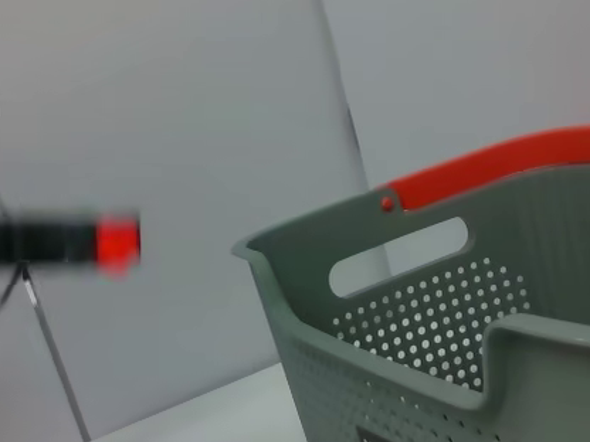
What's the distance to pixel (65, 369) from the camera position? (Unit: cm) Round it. 84 cm
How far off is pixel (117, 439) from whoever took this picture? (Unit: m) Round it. 0.83 m
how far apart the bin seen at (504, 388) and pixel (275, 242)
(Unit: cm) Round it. 28 cm
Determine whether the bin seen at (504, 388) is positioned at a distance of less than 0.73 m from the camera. Yes
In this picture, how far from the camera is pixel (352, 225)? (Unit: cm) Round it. 59 cm
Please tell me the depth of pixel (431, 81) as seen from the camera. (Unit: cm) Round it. 79 cm
